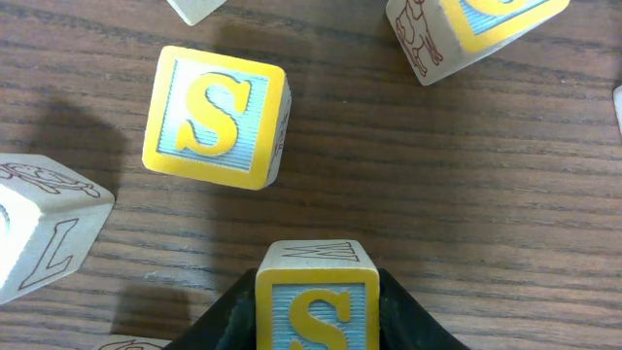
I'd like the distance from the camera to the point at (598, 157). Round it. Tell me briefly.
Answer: The z-distance from the camera to the point at (598, 157) is 4 in.
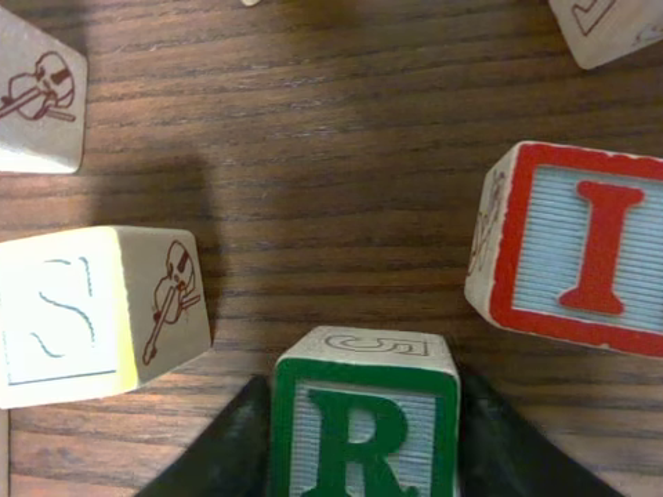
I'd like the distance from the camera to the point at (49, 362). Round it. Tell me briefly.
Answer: The z-distance from the camera to the point at (49, 362) is 3 in.
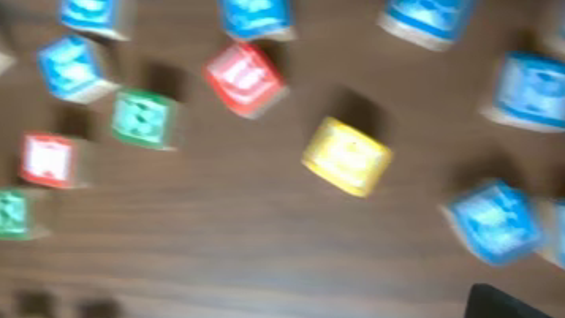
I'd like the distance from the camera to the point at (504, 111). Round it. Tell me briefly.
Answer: The z-distance from the camera to the point at (504, 111) is 11 in.
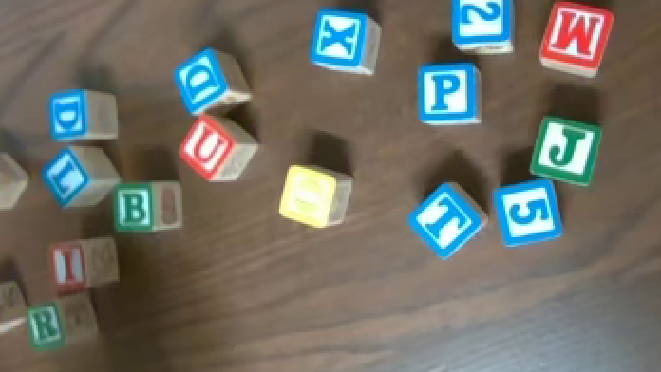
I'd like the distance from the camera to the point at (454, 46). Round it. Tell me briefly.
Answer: The z-distance from the camera to the point at (454, 46) is 14 in.
